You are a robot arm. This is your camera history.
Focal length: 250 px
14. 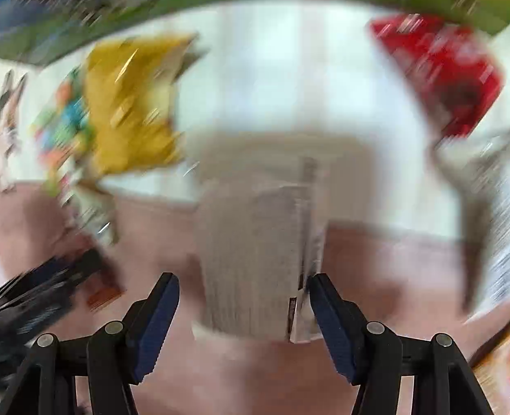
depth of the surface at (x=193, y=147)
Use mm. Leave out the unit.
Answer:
122
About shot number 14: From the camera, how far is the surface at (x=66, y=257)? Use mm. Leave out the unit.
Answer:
197
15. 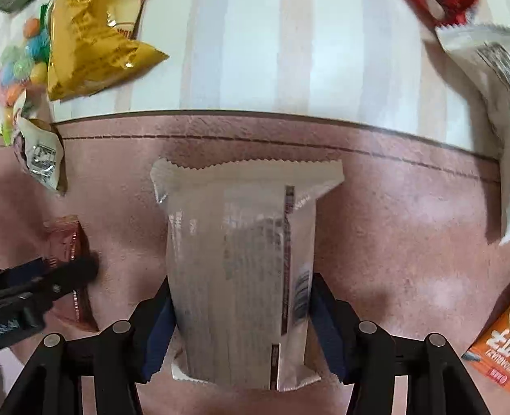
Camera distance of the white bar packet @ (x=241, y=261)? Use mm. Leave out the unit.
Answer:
93
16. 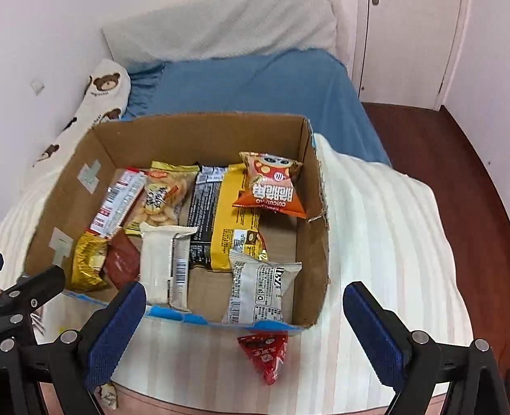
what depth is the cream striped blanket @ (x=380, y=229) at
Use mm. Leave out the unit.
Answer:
318
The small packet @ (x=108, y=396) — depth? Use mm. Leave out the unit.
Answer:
226
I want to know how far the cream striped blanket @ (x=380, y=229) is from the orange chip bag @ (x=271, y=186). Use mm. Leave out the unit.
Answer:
167
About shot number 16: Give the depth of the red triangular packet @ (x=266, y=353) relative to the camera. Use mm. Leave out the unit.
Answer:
247
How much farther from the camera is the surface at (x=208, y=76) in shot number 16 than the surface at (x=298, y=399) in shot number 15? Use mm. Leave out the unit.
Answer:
1074
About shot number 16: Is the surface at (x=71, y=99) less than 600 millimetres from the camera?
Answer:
No
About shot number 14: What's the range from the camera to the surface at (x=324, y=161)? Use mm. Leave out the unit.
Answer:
105
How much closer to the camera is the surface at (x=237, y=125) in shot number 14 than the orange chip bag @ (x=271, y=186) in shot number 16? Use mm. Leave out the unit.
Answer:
168
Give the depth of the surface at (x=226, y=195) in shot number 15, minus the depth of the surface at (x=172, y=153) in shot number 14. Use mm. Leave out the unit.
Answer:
-35
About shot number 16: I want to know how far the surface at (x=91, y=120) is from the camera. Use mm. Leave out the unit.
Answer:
1026
